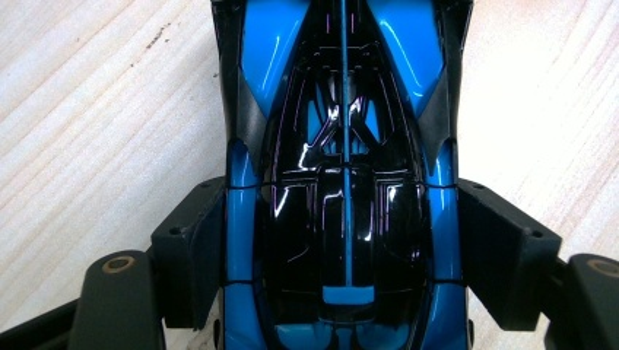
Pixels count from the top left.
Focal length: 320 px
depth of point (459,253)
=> 75 mm
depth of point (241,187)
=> 76 mm
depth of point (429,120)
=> 74 mm
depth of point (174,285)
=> 63 mm
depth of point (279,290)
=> 75 mm
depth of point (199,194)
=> 77 mm
